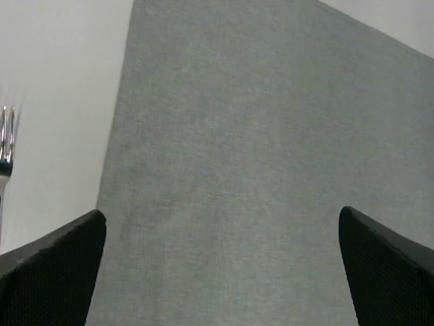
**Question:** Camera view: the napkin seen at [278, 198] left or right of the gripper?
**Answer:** right

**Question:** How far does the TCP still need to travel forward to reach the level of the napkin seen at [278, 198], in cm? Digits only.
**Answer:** 17.5

